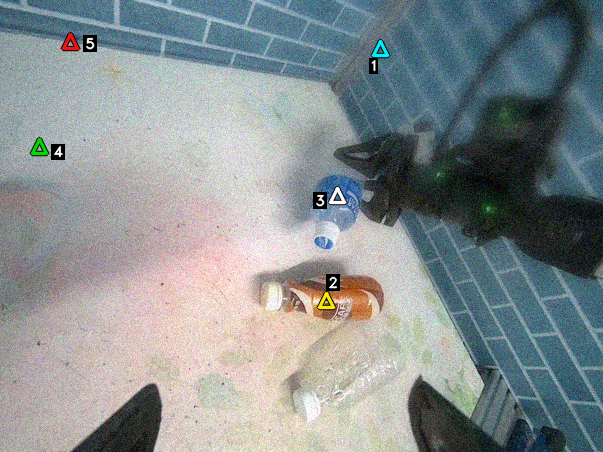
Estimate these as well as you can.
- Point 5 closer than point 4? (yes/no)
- No
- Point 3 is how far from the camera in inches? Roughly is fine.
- 13 in
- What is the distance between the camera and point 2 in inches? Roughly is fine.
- 12 in
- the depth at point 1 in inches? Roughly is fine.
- 24 in
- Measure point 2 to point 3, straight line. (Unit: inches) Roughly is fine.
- 5 in
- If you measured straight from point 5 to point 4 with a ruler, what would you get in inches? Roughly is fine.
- 6 in
